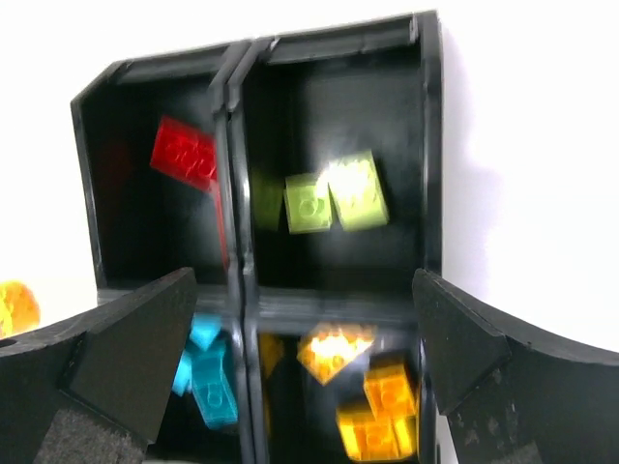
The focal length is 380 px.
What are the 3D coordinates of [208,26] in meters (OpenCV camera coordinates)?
(-0.086, -0.160, 0.296)

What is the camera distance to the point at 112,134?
0.28 metres

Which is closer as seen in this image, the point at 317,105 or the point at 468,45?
the point at 468,45

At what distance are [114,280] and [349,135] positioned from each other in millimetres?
202

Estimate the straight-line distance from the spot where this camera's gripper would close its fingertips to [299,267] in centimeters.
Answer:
14.8

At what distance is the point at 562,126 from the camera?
0.797 ft

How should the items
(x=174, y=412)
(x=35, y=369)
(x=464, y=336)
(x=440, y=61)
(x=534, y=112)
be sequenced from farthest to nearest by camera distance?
(x=174, y=412) → (x=534, y=112) → (x=440, y=61) → (x=464, y=336) → (x=35, y=369)

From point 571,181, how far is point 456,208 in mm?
73

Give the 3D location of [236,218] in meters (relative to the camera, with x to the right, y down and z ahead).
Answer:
(-0.050, -0.006, 0.231)

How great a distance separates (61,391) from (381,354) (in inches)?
10.18

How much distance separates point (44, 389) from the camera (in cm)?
6.8

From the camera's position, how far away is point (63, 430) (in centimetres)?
7.4

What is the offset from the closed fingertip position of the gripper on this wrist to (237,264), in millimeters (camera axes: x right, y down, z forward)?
(-44, 3, 86)

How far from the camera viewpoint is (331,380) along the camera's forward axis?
1.043 ft

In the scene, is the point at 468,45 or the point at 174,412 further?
the point at 174,412

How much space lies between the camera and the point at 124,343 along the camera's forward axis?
95 millimetres

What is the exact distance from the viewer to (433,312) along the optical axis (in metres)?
0.12

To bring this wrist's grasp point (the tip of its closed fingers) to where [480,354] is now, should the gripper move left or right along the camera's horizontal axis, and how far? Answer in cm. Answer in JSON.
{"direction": "right", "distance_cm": 4.3}

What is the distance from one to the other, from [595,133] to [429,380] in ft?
0.61

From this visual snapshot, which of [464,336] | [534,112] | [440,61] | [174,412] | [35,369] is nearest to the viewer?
[35,369]

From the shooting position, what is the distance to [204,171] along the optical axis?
0.30 meters

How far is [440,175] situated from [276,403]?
0.19m

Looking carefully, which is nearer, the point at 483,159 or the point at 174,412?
the point at 483,159

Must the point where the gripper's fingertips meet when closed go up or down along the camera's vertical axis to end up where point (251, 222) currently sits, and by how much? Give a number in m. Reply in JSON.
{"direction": "up", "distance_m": 0.023}

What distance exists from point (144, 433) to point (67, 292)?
0.35m

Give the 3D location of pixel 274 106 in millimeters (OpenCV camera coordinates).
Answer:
(-30, -84, 260)

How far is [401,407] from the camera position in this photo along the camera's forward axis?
280mm
